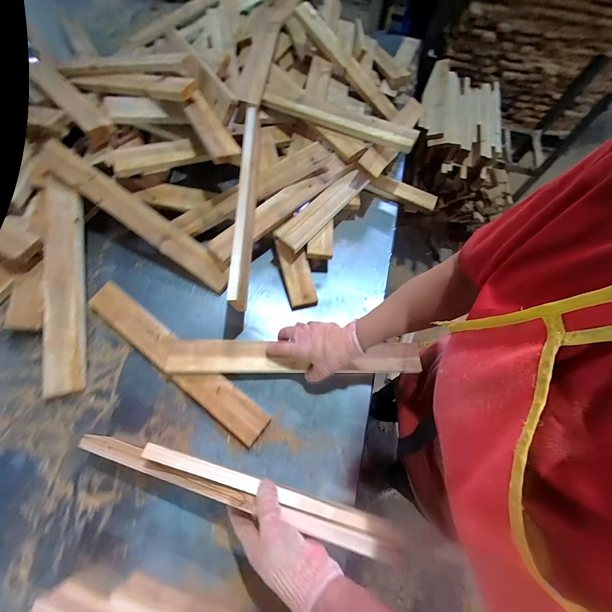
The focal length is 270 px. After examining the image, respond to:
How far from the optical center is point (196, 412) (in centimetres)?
51.2

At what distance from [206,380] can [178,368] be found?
56 mm

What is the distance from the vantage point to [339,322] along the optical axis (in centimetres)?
64.0

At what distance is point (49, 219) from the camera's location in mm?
600

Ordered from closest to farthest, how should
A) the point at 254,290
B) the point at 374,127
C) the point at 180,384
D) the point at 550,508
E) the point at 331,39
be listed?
the point at 550,508
the point at 180,384
the point at 254,290
the point at 374,127
the point at 331,39

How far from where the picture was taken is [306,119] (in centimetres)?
74.4

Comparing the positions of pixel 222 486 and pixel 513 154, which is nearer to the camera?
pixel 222 486

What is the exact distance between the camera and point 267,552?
0.332 meters

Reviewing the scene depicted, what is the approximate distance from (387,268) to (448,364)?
0.470 m

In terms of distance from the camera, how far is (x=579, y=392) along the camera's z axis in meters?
0.170

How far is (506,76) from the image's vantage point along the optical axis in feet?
4.809

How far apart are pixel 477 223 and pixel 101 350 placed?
171.6 centimetres

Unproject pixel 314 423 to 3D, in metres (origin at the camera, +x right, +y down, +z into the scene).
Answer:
(0.016, 0.221, 0.514)

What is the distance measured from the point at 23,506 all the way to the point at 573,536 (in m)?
0.713

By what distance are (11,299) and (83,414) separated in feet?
0.984

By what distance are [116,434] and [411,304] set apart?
0.561m

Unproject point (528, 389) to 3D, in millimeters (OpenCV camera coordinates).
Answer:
(151, 56, 185)

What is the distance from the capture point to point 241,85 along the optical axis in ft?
2.627

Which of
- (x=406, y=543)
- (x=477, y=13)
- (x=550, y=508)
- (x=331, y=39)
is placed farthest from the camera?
(x=477, y=13)

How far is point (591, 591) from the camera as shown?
0.145m

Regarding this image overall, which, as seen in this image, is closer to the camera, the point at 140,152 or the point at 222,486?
the point at 222,486

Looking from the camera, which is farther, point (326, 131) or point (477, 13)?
point (477, 13)

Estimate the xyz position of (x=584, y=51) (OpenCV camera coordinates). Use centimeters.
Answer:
(134.6, -122.9, 131.9)
